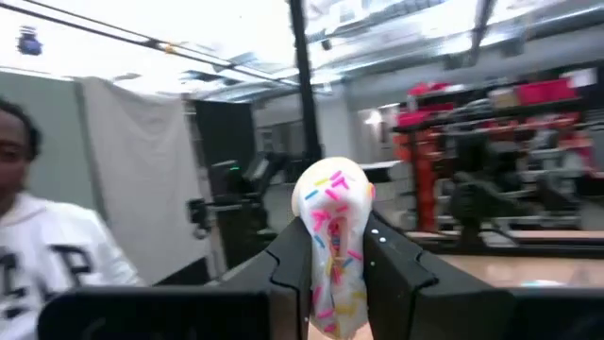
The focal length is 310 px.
the spot at pixel column 98, row 61 distance from viewpoint - 2.45 m.
measured distance the spot at pixel column 243, row 75 to the spot at pixel column 98, row 61 - 2.03 m.
the spot at pixel column 144, row 100 vs the spot at pixel column 104, row 173 nearer - The spot at pixel column 104, row 173.
camera depth of the spot at pixel column 243, row 75 - 4.25 m.
camera proximity the spot at pixel column 327, row 15 vs the spot at pixel column 544, row 265 - The spot at pixel column 544, row 265.
depth of the spot at pixel column 570, row 226 - 1.85 m.
